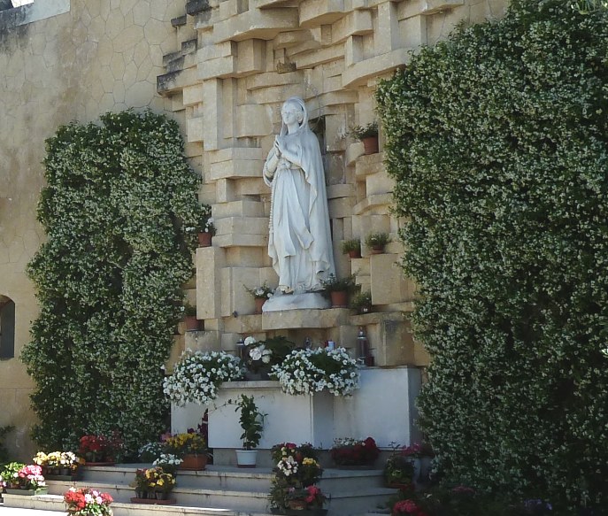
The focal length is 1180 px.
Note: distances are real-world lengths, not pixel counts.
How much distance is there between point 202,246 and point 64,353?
2.70 metres

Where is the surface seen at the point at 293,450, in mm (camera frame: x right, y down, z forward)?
(-108, 1960, 12000)

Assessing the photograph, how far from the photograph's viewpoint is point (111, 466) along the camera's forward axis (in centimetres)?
1434

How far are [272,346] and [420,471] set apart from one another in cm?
250

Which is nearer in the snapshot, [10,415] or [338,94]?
[338,94]

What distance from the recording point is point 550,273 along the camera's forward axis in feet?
37.5

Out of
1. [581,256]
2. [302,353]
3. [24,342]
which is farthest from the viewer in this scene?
[24,342]

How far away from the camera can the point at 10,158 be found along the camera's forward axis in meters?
18.0

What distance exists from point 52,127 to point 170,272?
344cm

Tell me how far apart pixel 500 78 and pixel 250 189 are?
4305 millimetres

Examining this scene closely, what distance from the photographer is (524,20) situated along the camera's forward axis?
39.0 feet

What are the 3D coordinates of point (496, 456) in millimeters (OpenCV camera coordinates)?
(1935, 1997, 11844)

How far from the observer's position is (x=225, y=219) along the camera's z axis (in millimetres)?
15117

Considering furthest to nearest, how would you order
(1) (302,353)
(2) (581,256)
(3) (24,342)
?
(3) (24,342) > (1) (302,353) > (2) (581,256)

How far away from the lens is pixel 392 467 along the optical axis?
12320 millimetres

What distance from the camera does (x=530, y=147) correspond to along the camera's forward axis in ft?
38.5

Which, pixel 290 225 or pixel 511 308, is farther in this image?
pixel 290 225

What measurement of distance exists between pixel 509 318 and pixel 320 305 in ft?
9.92

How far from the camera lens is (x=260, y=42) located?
1516 cm

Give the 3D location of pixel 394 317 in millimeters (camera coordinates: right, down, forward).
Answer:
(1018, 669, 13266)

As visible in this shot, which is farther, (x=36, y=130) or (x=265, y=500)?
(x=36, y=130)

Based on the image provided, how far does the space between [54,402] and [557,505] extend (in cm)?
787

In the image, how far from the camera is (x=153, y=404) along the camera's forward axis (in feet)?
50.9
